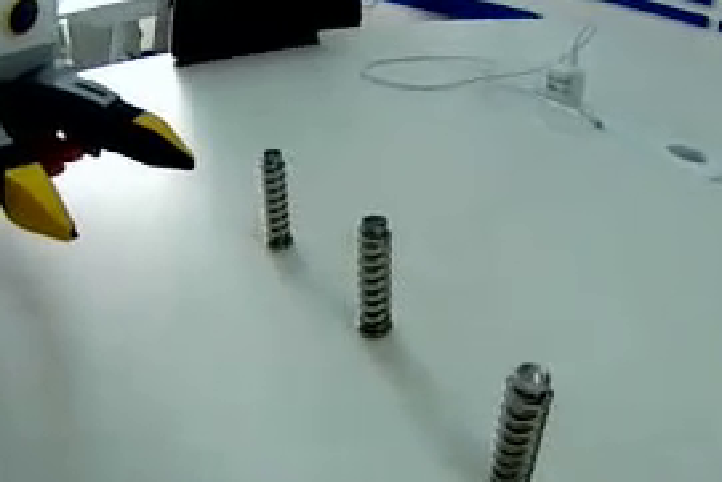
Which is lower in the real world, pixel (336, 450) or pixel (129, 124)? pixel (336, 450)
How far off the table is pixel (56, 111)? approx. 8.9 centimeters
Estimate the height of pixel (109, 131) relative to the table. approx. 7.4 centimeters
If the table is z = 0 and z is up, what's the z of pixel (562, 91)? approx. 1.8 centimeters
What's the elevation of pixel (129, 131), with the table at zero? approx. 7.3 centimeters
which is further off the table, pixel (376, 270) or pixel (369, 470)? pixel (376, 270)
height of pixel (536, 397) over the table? approx. 5.4 centimeters
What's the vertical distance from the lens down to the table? approx. 17.3 centimeters
